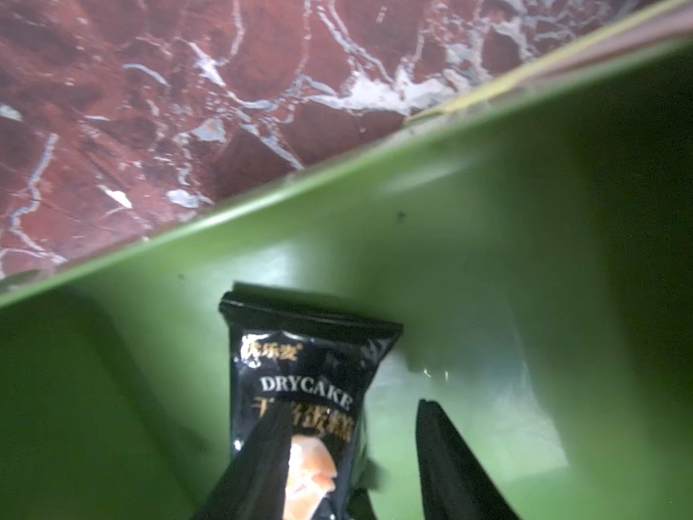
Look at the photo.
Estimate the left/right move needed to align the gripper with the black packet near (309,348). Best guess: 15 mm to the left.
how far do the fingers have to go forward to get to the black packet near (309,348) 15 mm forward.
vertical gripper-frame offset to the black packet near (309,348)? 10 mm up.
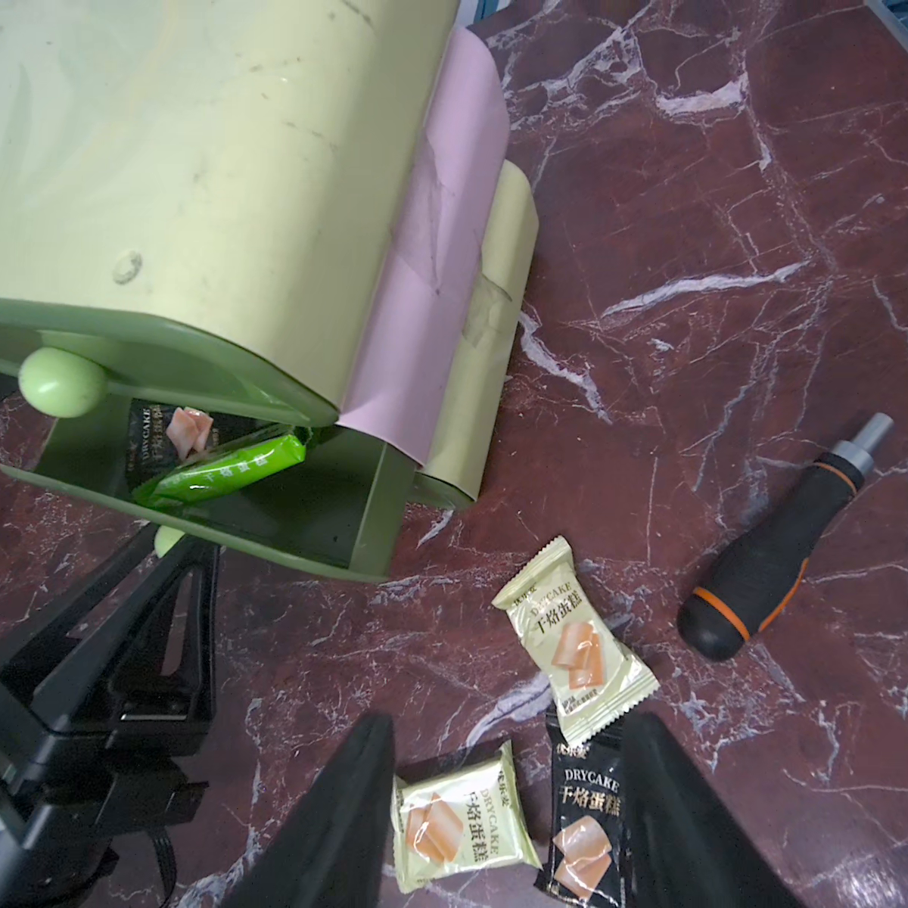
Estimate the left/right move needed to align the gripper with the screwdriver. Best guess: 122 mm to the right.
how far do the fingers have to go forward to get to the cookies 140 mm forward.
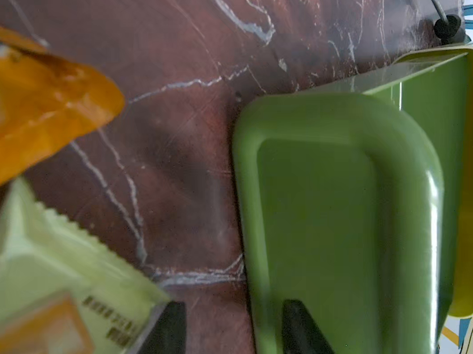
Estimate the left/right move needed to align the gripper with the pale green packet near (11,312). Best guess: 43 mm to the left.
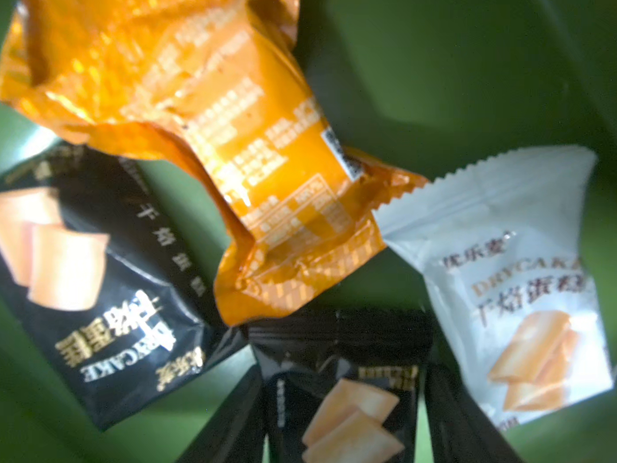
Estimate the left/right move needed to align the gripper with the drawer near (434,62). Best guess: 24 mm to the right.
